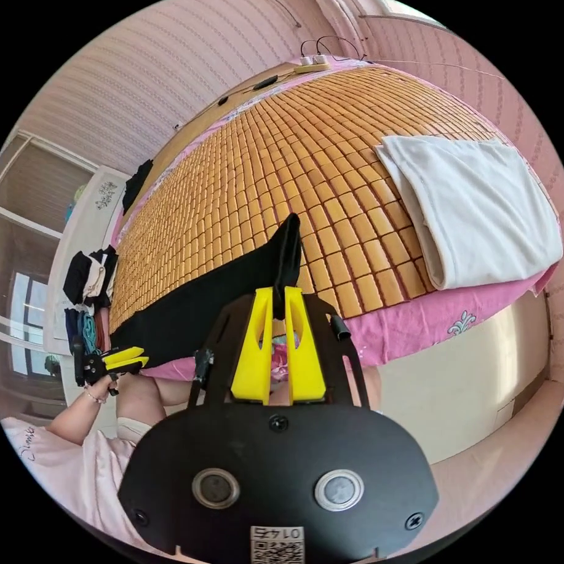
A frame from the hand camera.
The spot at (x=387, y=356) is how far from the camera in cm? 17.8
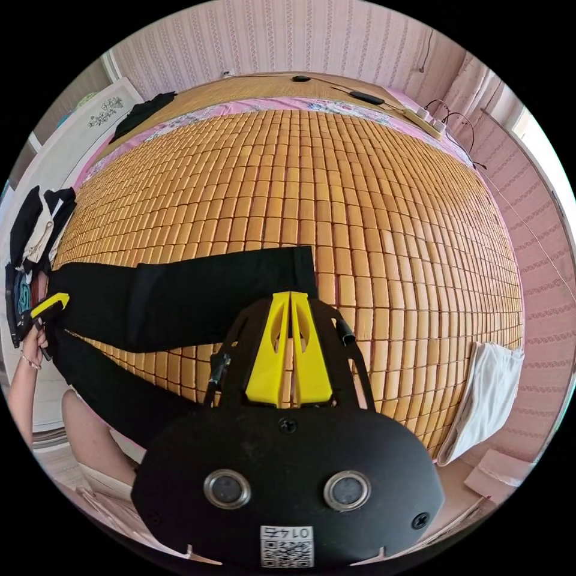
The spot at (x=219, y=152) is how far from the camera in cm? 26.9
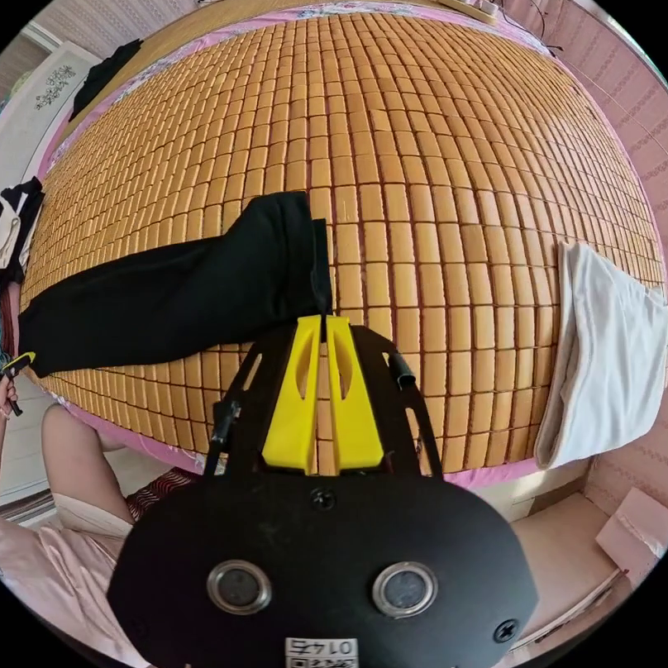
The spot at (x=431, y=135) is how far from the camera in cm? 18.7
